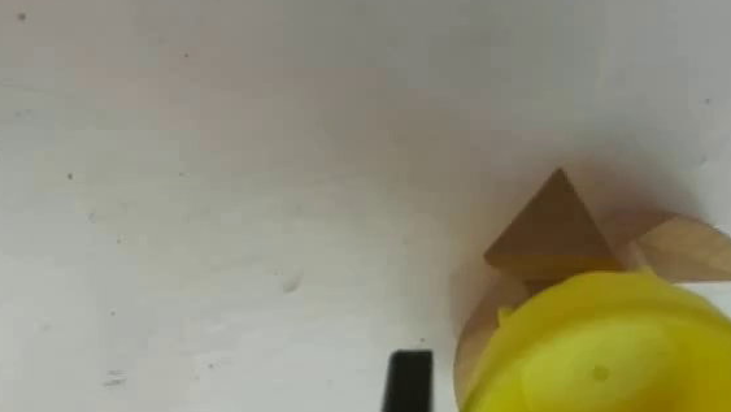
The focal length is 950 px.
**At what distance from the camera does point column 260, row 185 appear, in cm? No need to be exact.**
About 22 cm

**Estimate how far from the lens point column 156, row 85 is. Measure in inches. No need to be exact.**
About 9 in

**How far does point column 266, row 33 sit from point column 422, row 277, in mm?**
About 66 mm

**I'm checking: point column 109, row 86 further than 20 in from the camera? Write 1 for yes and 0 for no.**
0

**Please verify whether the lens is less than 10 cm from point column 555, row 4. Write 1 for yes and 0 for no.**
0

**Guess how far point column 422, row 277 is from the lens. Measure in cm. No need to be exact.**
About 23 cm

